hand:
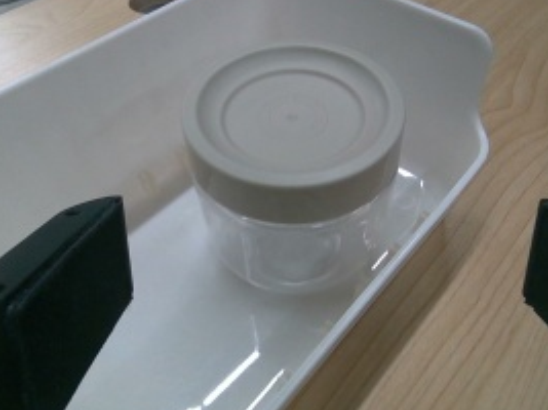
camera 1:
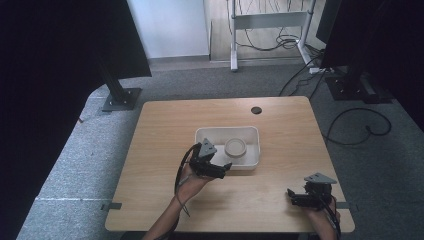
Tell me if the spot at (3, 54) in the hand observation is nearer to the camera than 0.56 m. yes
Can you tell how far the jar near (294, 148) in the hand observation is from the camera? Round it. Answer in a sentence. The camera is 0.15 m from the jar near (294, 148) in the hand observation.
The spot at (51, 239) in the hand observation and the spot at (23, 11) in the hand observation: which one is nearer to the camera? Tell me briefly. Closer: the spot at (51, 239) in the hand observation
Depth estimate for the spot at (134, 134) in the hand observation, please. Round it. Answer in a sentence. It's 0.22 m away.
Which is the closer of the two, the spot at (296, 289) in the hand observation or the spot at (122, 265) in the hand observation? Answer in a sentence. I'd say the spot at (122, 265) in the hand observation.
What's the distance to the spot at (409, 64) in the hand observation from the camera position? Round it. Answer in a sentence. The depth is 0.21 m.
